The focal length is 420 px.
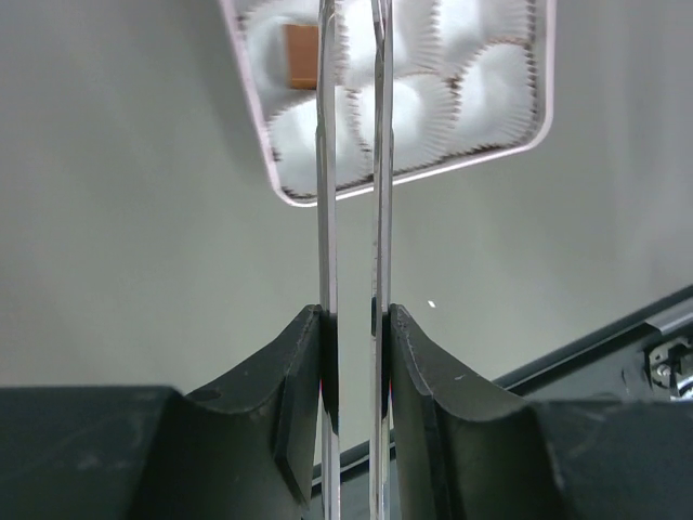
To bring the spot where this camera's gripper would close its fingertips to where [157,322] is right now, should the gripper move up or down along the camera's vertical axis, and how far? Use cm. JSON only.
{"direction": "down", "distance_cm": 2.8}

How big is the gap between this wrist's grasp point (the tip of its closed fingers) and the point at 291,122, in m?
0.154

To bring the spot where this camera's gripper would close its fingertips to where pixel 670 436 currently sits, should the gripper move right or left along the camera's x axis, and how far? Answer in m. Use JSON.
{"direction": "right", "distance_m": 0.023}

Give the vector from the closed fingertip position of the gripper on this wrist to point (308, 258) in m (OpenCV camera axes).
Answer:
(-0.035, -0.021, 0.179)

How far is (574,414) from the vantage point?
1.26 inches

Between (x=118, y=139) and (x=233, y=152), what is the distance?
71mm

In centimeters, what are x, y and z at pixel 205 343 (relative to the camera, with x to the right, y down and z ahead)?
(-11.8, 6.7, 33.8)

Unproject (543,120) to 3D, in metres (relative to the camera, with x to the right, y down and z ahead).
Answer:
(0.123, -0.090, 0.272)

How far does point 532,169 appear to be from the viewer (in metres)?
0.341

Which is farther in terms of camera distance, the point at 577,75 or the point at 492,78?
the point at 577,75

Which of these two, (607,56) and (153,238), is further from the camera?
(607,56)

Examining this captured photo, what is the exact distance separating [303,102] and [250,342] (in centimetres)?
19.5

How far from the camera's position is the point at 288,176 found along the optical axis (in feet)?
0.872

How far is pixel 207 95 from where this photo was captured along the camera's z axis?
26.7 cm

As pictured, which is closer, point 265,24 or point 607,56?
point 265,24

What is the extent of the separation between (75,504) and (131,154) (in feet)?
0.935

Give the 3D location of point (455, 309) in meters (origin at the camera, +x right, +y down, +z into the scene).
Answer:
(0.093, 0.044, 0.381)

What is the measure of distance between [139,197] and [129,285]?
0.219ft

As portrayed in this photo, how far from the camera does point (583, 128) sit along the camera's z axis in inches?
13.25

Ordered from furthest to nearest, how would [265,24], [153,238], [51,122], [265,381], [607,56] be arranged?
[607,56] → [153,238] → [51,122] → [265,24] → [265,381]

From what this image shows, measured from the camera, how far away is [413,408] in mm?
76

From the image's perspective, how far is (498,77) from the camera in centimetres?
28.1

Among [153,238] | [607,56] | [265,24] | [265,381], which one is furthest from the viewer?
[607,56]

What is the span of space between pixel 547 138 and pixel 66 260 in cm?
36.7

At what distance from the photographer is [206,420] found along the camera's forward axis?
0.140 feet

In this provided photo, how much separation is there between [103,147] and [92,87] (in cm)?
3.6

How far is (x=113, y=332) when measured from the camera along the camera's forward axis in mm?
316
